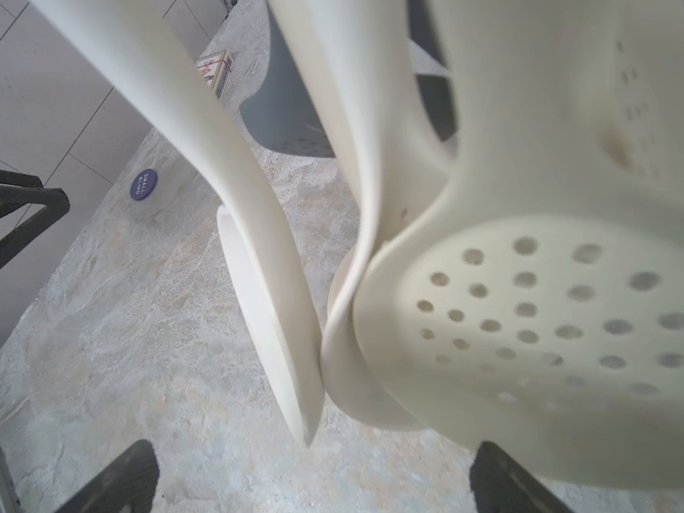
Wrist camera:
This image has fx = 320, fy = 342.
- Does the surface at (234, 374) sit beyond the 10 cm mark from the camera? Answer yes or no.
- yes
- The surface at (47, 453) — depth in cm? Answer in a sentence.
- I'd say 33 cm.
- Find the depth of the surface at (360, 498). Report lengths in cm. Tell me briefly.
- 22 cm, roughly.
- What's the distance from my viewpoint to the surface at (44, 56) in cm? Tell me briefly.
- 45 cm from the camera.
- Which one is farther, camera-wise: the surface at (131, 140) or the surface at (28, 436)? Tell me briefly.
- The surface at (131, 140), by depth.
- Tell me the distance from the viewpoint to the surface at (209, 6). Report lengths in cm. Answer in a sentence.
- It's 58 cm away.
